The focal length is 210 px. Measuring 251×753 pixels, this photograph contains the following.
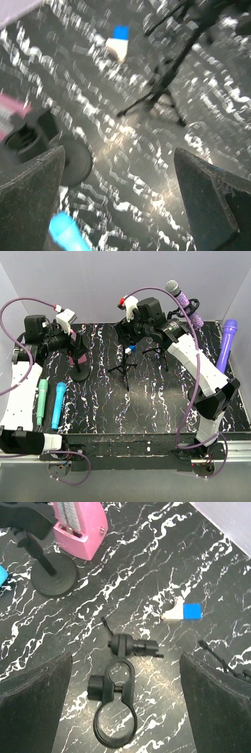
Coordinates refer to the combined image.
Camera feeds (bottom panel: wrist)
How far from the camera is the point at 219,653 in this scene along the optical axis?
18.25 inches

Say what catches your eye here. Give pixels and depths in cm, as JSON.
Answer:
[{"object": "small white-and-blue block", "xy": [183, 612], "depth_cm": 44.3}]

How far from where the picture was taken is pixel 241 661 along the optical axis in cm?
46.2

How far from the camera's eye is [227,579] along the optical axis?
1.612ft

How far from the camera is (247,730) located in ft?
0.213

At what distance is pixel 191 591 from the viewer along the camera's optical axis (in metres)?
0.485

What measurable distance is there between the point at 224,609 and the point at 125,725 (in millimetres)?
345

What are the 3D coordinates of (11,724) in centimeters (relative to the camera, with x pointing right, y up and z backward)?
(-4.1, -3.5, -7.2)

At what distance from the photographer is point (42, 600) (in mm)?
474

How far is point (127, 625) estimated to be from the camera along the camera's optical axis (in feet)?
1.539

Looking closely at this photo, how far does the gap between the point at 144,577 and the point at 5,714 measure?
0.452m

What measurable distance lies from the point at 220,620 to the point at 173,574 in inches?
6.12

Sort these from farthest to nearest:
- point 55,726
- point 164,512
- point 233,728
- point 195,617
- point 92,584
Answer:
point 164,512, point 92,584, point 195,617, point 55,726, point 233,728

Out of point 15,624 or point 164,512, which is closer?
point 15,624

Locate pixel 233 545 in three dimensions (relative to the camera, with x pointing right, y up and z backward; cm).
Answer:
(26.7, 20.4, -50.6)

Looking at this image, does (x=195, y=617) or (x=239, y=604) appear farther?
(x=239, y=604)

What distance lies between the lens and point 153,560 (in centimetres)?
49.5
